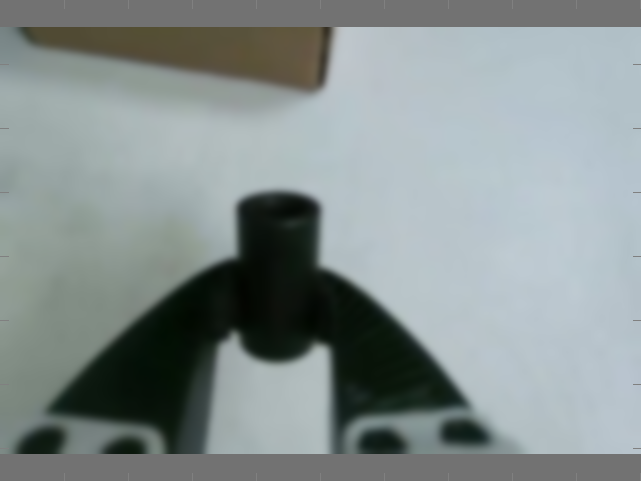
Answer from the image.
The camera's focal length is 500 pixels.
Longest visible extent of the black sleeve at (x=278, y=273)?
Approximately 1.7 in
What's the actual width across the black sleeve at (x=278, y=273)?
Approximately 0.8 in
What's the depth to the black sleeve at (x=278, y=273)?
Approximately 4.6 in
